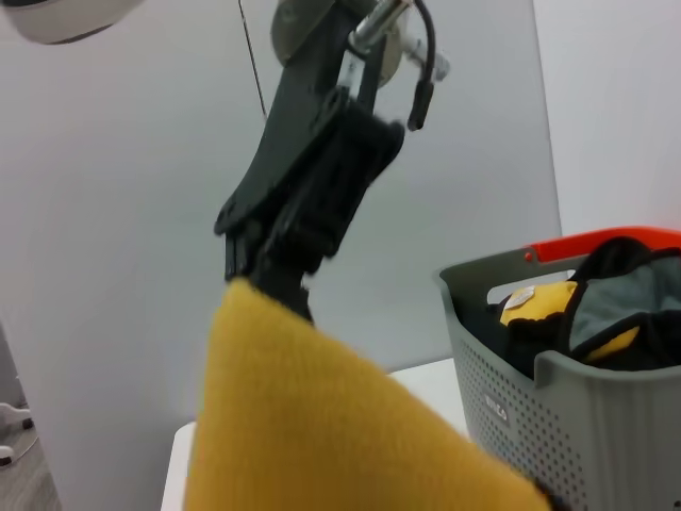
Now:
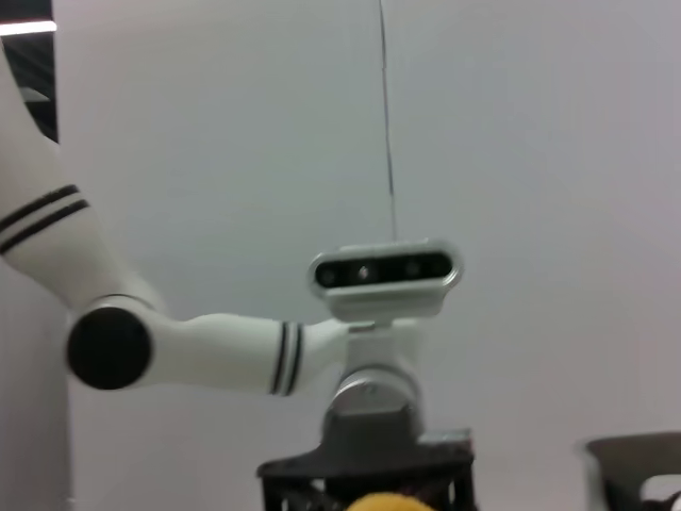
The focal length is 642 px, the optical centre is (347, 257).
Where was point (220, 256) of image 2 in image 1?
[105, 160]
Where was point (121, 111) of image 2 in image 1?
out of view
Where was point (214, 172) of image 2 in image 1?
[82, 80]
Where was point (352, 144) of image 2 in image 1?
[212, 38]
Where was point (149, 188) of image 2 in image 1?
[21, 104]
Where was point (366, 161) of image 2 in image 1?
[228, 53]
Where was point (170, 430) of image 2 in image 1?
[92, 321]
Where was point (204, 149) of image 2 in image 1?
[68, 58]
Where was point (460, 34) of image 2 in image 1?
out of view
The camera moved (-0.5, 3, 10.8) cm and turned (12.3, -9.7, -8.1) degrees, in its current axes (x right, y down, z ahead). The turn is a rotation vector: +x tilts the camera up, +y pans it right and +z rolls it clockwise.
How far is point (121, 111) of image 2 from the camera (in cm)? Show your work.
Same point in image 1: out of view, so can't triangulate
Estimated depth ≈ 78.1 cm
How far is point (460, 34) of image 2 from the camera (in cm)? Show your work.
Same point in image 1: out of view, so can't triangulate
Estimated depth ≈ 76.9 cm
